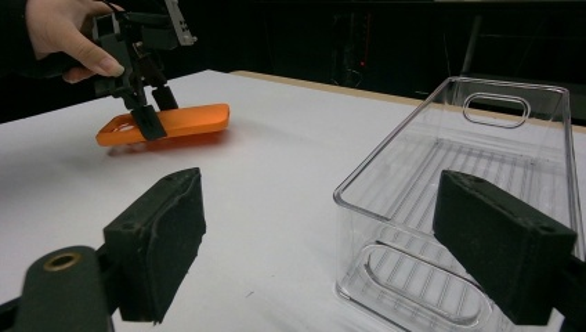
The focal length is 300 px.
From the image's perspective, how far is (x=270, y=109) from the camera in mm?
472

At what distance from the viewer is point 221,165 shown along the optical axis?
0.331 metres

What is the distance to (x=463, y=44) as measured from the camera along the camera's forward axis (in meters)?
1.632

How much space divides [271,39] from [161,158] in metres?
1.529

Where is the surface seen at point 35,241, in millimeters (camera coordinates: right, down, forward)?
(-207, 61, 240)

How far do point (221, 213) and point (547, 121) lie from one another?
1.020 ft

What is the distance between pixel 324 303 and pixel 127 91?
0.864 feet

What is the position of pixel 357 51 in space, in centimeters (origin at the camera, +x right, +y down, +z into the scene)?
(46.0, -80.4, 212.4)

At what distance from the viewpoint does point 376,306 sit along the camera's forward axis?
176 millimetres

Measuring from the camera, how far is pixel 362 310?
176mm

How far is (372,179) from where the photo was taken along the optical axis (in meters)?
0.191

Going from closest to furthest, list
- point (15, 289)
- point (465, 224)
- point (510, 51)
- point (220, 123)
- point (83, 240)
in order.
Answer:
point (465, 224)
point (15, 289)
point (83, 240)
point (220, 123)
point (510, 51)

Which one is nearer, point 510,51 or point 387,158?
point 387,158

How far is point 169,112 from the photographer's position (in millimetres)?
391

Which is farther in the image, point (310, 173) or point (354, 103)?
point (354, 103)

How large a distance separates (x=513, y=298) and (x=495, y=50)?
1.802 metres

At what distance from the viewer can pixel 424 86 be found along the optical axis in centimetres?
188.0
